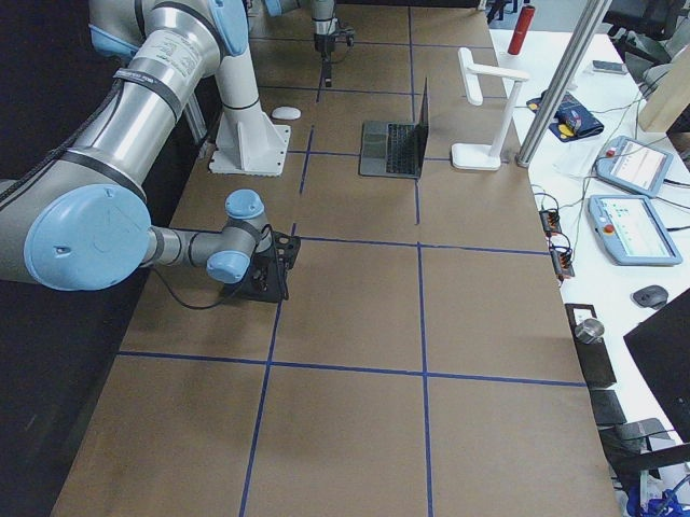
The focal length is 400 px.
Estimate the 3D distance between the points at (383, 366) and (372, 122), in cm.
98.2
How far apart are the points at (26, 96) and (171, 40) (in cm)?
42.9
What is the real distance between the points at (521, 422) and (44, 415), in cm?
111.8
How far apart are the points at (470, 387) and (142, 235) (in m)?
0.836
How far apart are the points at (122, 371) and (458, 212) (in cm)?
107.8
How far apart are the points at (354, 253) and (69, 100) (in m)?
0.803
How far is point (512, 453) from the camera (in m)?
0.904
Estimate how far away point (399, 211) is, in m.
1.316
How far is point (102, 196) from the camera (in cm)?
40.8
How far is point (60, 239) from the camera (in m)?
0.386
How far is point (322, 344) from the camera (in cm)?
105.2
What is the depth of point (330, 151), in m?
1.488
